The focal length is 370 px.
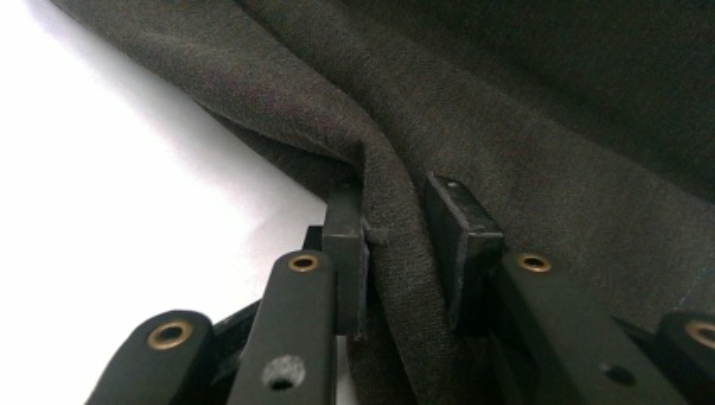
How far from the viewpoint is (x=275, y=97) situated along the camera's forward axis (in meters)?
0.10

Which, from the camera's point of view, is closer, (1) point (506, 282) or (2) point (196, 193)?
(1) point (506, 282)

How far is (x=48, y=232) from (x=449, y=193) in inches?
4.43

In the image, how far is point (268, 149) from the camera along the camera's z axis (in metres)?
0.11

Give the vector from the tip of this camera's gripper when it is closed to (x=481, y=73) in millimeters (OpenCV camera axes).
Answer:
(30, -48, 4)

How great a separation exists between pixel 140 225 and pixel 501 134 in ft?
0.36

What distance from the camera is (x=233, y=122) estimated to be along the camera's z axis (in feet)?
0.35

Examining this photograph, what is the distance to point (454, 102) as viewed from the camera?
0.12 meters

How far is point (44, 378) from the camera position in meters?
0.09

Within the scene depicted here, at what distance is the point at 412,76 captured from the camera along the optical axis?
0.12 m

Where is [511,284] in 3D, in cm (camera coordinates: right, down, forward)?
(2.8, 1.5, 6.6)

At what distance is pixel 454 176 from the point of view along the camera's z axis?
10.2 centimetres

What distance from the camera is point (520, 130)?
4.26 inches

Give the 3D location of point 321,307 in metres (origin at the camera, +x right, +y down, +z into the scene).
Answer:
(-0.006, 0.018, 0.060)

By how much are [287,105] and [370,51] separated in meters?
0.04

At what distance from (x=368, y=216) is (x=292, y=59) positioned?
5.8 cm

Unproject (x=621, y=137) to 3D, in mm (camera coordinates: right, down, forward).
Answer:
(76, -18, 104)

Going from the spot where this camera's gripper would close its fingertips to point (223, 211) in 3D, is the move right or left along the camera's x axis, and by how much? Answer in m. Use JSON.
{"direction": "left", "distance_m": 0.052}

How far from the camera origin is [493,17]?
0.11 metres

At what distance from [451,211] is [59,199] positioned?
0.11 metres

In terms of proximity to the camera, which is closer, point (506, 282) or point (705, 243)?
point (506, 282)

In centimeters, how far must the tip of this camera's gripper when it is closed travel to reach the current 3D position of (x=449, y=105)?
4.1

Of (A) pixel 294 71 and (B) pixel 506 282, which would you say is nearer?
(B) pixel 506 282

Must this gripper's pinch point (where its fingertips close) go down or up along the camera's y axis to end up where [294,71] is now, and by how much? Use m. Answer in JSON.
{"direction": "up", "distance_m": 0.045}
